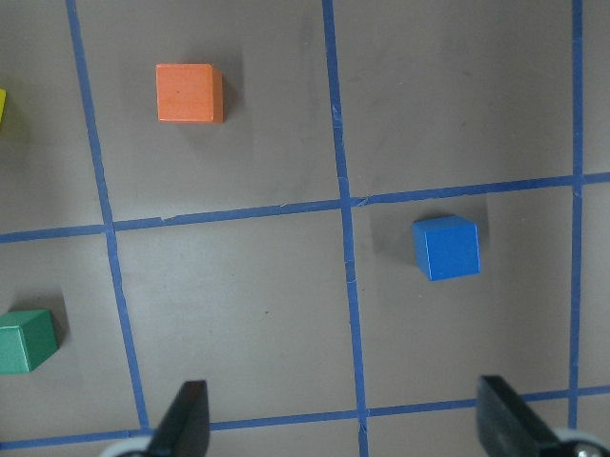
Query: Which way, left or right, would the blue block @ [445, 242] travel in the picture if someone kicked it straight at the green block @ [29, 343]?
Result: left
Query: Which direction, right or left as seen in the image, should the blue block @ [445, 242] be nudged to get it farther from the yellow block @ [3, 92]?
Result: right
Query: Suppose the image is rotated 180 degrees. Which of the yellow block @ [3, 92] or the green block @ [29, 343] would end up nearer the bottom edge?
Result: the yellow block
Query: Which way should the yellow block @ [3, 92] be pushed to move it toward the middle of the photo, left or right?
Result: right
